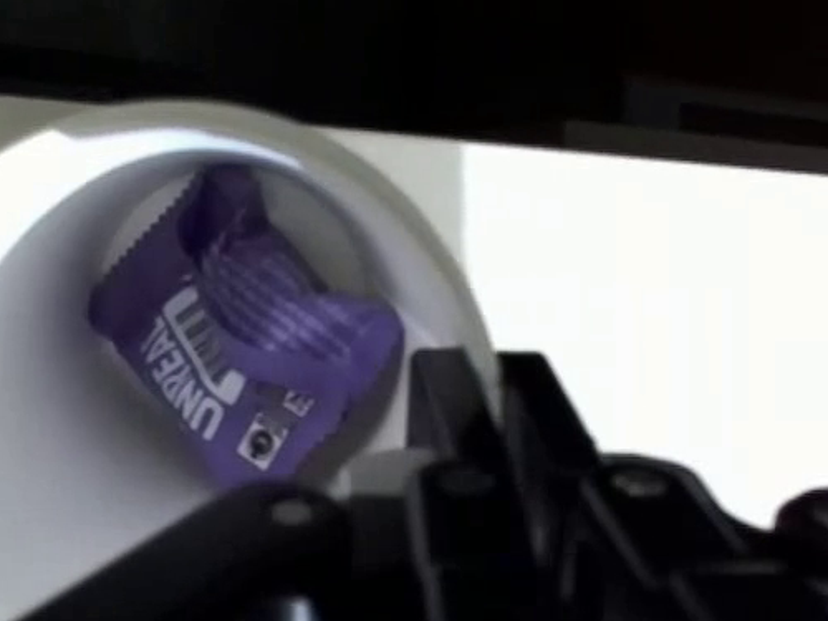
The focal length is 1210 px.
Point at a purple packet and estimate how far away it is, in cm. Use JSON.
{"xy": [247, 345], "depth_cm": 23.0}
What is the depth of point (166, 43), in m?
1.236
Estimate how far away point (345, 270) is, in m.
0.240
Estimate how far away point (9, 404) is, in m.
0.213
